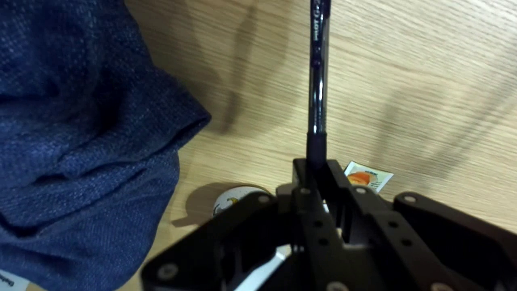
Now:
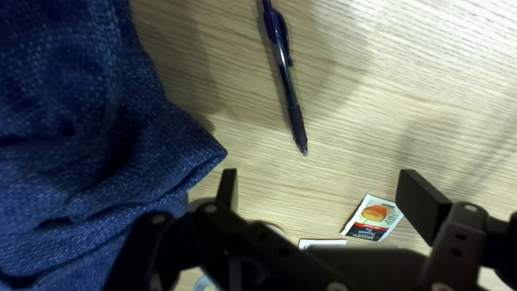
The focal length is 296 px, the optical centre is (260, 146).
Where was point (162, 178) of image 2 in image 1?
[148, 138]
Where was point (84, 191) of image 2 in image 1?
[76, 149]
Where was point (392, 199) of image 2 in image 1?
[376, 167]
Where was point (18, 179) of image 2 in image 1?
[13, 136]
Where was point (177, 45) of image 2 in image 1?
[163, 9]
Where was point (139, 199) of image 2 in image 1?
[127, 158]
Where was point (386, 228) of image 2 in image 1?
hidden
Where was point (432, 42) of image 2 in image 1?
[417, 10]
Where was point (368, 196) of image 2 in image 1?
[352, 163]
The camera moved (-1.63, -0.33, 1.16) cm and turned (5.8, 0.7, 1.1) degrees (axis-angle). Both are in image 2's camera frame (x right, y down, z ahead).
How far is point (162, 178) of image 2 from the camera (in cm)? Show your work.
In image 1: (148, 138)
Lens distortion: small
Without the rotation = (148, 138) rotated by (-5.8, -0.7, -1.1) degrees = (144, 170)
Parallax in x = 144 − 162 = -18 px
Pixels from centre = 144 − 260 = -116 px
Depth = (focal length × move right − pixels from centre × move ahead) / parallax = (296 × (-1.63) − (-116) × 1.16) / (-18) = (-482.48 − (-134.56)) / (-18) = -347.92 / (-18) = 19.3 cm
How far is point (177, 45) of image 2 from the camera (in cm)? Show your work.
In image 1: (163, 9)
Lens distortion: small
Without the rotation = (163, 9) rotated by (-5.8, -0.7, -1.1) degrees = (161, 45)
Parallax in x = 161 − 177 = -16 px
Pixels from centre = 161 − 260 = -99 px
Depth = (focal length × move right − pixels from centre × move ahead) / parallax = (296 × (-1.63) − (-99) × 1.16) / (-16) = (-482.48 − (-114.84)) / (-16) = -367.64 / (-16) = 23.0 cm
